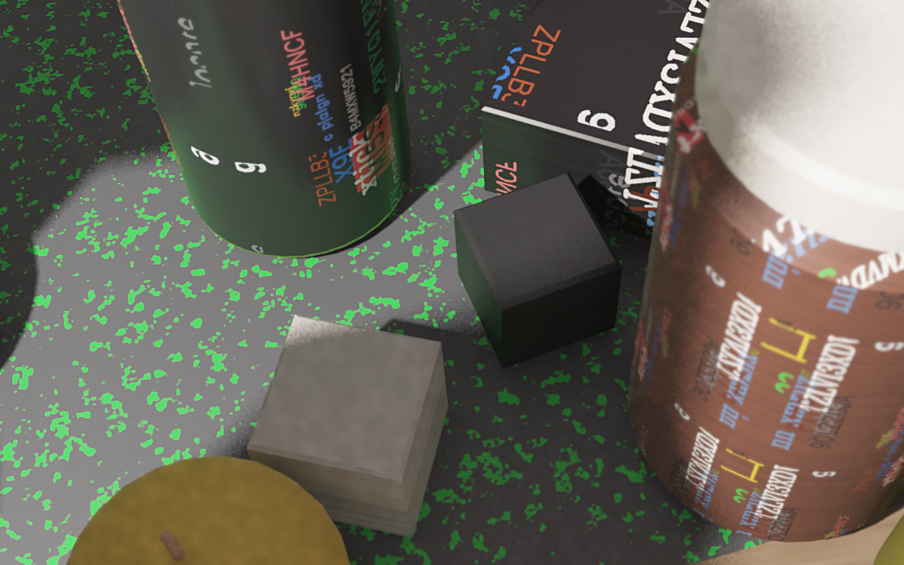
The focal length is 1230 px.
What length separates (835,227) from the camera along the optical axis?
19.5cm

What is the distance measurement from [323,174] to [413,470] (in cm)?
8.2

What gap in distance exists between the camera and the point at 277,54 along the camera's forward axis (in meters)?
0.28

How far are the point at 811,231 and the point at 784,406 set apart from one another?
0.164ft

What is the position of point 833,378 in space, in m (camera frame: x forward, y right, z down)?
(0.225, 0.070, 0.017)

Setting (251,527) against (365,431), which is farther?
(365,431)

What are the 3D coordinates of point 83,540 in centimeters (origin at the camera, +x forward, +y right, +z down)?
(25.6, -7.6, 5.3)

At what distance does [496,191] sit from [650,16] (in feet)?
0.21

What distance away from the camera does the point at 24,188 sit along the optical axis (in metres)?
0.37

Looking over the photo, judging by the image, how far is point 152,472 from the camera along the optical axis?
264 millimetres

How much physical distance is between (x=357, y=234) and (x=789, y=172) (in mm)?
173

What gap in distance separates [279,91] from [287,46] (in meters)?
0.01

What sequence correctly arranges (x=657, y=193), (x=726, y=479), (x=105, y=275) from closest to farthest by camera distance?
(x=726, y=479) < (x=657, y=193) < (x=105, y=275)

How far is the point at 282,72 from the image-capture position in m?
0.28

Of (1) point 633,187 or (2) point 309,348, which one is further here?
(1) point 633,187

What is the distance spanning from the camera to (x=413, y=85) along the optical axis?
38.3 cm

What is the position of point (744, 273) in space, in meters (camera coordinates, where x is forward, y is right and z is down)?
(0.214, 0.051, -0.002)

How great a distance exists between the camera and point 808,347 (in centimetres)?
21.9

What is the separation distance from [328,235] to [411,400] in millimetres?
73

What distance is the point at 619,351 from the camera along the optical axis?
32.9 centimetres

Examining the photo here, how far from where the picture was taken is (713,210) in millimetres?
211

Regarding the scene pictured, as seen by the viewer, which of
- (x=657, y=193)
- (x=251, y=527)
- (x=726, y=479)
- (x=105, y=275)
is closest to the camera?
(x=251, y=527)

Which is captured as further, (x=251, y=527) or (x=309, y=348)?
(x=309, y=348)
